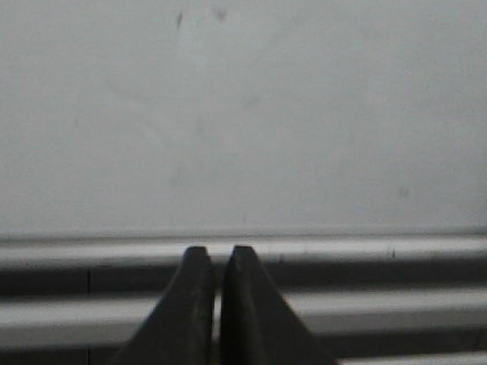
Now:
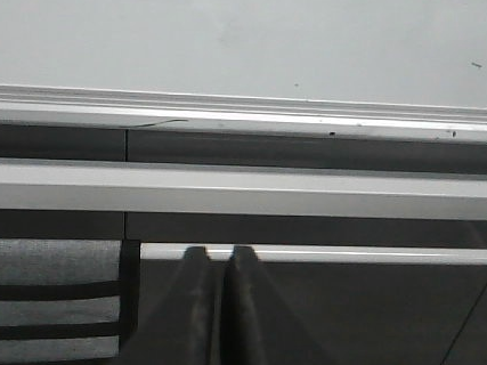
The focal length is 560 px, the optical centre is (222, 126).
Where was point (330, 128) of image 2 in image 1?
[278, 255]
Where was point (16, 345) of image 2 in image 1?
out of view
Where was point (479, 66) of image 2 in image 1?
[408, 191]
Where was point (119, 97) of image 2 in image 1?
[77, 240]
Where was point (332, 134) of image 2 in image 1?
[281, 261]
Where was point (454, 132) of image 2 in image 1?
[393, 252]
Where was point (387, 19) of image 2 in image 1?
[319, 156]
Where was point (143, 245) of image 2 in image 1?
out of view
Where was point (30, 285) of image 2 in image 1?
out of view
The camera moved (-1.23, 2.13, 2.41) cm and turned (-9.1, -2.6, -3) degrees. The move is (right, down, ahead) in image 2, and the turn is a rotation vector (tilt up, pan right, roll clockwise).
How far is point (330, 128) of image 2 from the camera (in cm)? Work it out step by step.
Same point in image 1: (278, 255)
Lens distortion: small
Corrected for the turn = (278, 255) rotated by (9.1, 2.6, 3) degrees = (298, 168)
Disparity in y = 168 - 128 = 40 px
Pixels from centre = 168 - 126 = 42 px
Depth = (focal length · move down - pixels from centre · move ahead) / disparity = (560 · 2.13 - 42 · 2.41) / 40 = (1192.8 - 101.22) / 40 = 1091.58 / 40 = 27.3 cm
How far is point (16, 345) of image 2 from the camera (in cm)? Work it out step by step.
Same point in image 1: out of view, so can't triangulate
Depth by eye ≈ 36.0 cm
